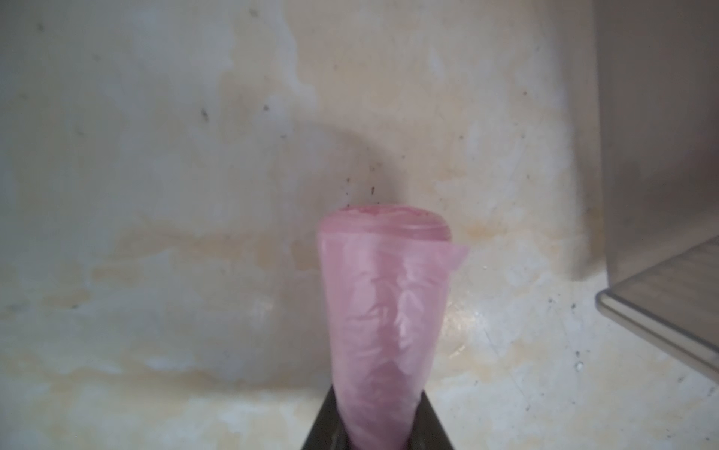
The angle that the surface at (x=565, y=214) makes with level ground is 0 degrees.
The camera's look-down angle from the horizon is 77 degrees.
